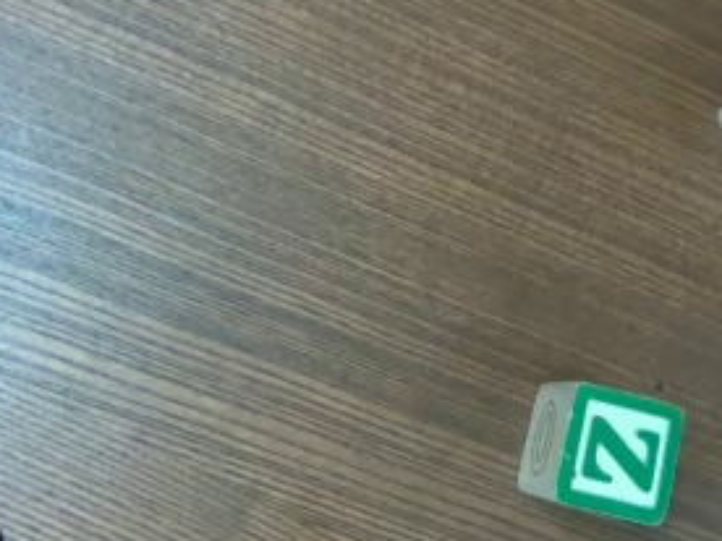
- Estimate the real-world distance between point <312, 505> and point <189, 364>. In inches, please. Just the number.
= 1.9
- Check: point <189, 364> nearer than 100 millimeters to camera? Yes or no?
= no
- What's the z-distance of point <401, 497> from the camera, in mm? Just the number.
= 230
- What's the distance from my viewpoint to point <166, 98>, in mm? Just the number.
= 241
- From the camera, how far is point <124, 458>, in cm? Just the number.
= 22.3
